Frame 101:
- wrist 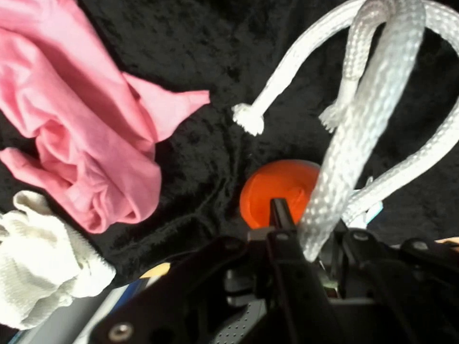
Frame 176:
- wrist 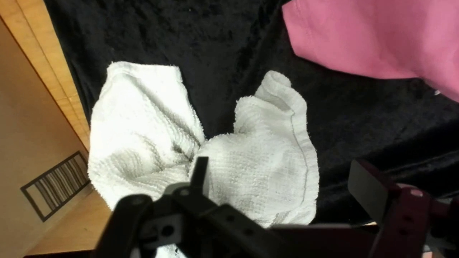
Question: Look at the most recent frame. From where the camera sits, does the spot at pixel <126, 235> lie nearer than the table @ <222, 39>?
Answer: yep

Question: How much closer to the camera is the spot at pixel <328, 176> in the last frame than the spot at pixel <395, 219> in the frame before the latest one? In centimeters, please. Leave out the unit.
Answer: 5.3

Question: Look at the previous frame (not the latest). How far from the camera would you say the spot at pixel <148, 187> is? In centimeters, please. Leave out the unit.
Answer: 29.8

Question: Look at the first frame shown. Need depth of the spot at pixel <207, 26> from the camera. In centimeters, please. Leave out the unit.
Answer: 24.6

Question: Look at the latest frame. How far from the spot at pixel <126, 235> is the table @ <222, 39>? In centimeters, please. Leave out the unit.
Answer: 18.7

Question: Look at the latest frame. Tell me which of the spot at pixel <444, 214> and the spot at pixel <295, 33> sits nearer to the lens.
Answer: spot at pixel <444, 214>

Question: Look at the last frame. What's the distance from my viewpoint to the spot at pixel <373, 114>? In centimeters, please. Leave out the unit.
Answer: 23.0

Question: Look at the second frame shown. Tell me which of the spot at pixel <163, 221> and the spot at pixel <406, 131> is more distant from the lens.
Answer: spot at pixel <406, 131>

